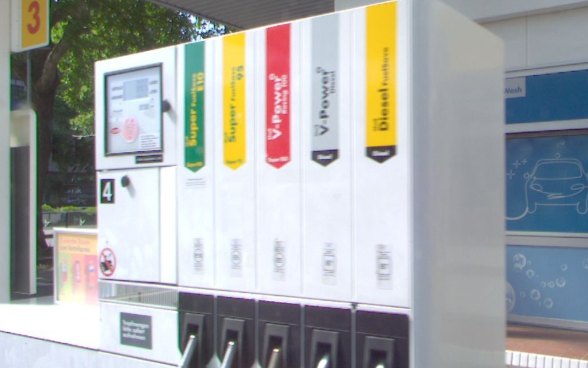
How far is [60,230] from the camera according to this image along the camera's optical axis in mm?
2801

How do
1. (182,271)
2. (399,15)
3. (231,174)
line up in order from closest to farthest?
1. (399,15)
2. (231,174)
3. (182,271)

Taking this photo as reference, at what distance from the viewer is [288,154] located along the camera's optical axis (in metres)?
1.69

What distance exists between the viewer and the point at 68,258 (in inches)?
110

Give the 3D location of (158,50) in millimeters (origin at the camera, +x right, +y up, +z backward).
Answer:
(-390, 380, -1908)

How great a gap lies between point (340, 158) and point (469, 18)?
45cm

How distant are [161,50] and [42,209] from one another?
1.67 metres

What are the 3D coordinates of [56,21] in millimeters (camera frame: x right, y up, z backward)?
(-1141, 768, -3247)

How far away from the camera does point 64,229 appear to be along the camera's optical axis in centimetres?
280

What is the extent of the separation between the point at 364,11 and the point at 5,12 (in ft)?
8.38

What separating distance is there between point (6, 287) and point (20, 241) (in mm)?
231

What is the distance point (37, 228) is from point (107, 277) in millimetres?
10402

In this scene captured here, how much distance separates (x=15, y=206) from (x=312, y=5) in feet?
7.93

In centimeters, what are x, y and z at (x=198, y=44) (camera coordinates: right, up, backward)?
(-27, 39, -186)

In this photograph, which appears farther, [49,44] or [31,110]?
[31,110]

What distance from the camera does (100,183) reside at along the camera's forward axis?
7.03ft

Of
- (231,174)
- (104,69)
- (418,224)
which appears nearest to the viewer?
(418,224)

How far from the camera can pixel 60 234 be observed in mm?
2821

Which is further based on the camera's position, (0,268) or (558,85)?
(558,85)

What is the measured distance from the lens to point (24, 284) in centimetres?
322

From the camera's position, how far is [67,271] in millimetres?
2739

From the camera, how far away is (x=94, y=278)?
13.0m

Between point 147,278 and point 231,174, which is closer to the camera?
point 231,174
